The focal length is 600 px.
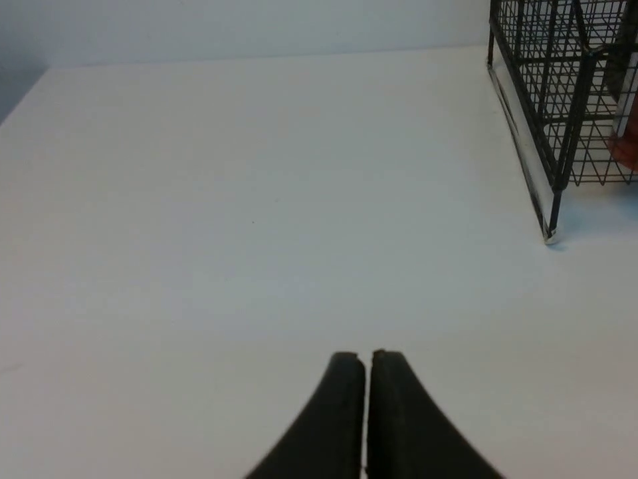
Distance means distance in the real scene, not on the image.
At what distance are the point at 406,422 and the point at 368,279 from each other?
257 mm

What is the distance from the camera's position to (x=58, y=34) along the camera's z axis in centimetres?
57.5

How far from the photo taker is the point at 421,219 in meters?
0.382

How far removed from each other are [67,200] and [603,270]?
1.138 feet

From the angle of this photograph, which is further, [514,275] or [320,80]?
[320,80]

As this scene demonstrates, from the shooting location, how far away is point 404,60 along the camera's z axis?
569 mm

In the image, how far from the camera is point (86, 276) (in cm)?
36.0

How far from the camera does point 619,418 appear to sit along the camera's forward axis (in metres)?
0.264

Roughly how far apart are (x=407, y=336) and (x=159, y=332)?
0.428ft

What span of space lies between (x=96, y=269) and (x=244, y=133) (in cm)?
17.0

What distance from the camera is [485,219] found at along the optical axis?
0.380m

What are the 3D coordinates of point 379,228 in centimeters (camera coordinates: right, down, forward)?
(3.8, -0.7, 37.9)

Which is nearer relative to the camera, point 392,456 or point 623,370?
point 392,456

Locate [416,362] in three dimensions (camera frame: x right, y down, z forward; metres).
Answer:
(0.048, 0.061, 0.296)

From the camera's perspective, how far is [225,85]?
0.545m

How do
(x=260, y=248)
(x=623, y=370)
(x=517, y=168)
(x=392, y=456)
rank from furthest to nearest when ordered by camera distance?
(x=517, y=168)
(x=260, y=248)
(x=623, y=370)
(x=392, y=456)

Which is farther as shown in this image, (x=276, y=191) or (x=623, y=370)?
(x=276, y=191)

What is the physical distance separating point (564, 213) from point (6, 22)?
20.15 inches

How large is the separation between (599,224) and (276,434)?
239 mm

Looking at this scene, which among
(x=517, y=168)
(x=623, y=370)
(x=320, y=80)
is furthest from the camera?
(x=320, y=80)

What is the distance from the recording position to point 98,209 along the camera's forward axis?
0.410 m

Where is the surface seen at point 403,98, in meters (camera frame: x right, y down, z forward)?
(0.072, -0.121, 0.512)

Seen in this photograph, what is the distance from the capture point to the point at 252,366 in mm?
301
